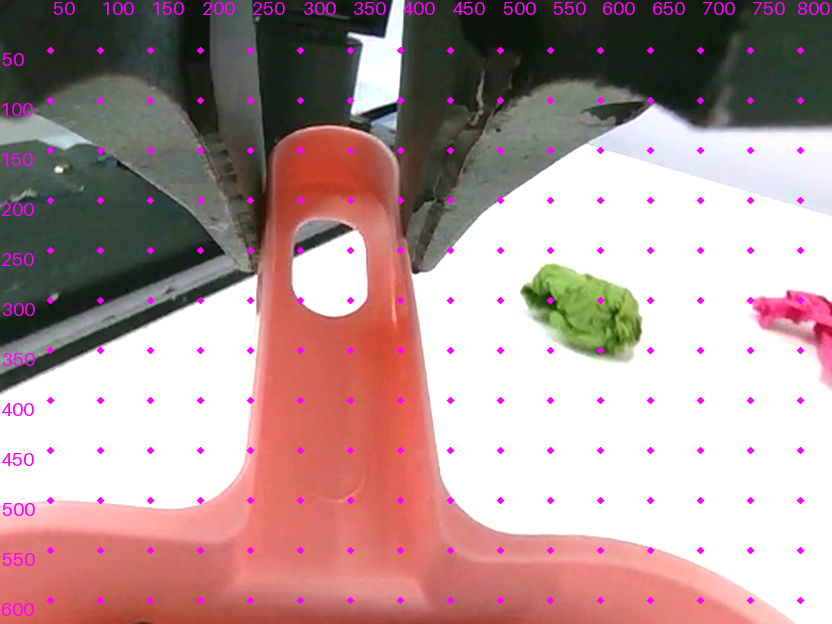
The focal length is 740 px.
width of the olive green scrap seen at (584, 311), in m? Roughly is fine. 0.03 m
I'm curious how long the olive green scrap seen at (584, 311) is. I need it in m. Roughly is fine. 0.05 m
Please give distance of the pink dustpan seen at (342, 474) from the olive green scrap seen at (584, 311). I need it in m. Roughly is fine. 0.17 m
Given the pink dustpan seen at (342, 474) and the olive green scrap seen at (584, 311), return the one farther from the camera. the olive green scrap
